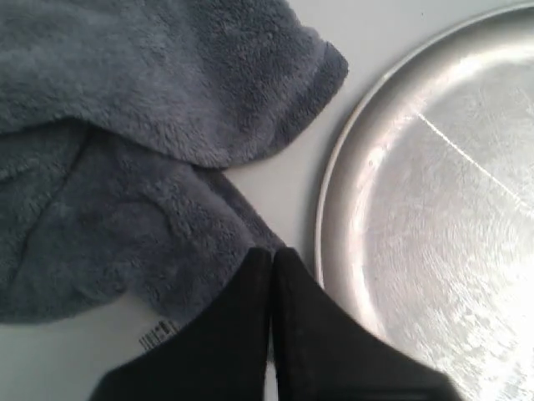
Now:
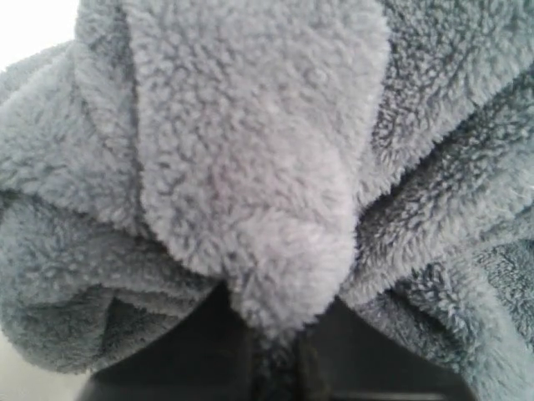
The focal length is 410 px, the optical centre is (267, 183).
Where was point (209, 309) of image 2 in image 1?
on the gripper
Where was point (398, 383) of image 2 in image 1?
on the gripper
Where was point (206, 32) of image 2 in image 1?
out of view
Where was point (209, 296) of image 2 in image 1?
on the gripper
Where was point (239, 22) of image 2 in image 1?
out of view
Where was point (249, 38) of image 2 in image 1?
out of view
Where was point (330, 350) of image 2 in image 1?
on the gripper
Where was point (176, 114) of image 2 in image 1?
out of view
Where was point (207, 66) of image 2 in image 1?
out of view
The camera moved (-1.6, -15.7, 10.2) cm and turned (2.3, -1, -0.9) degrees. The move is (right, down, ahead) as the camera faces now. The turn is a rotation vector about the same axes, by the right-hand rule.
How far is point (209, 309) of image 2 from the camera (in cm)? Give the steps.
Match in image 1: it moves with the camera, so can't triangulate
Depth ≈ 8.1 cm
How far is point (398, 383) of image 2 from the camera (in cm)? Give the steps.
Match in image 1: it moves with the camera, so can't triangulate
Depth ≈ 5.3 cm
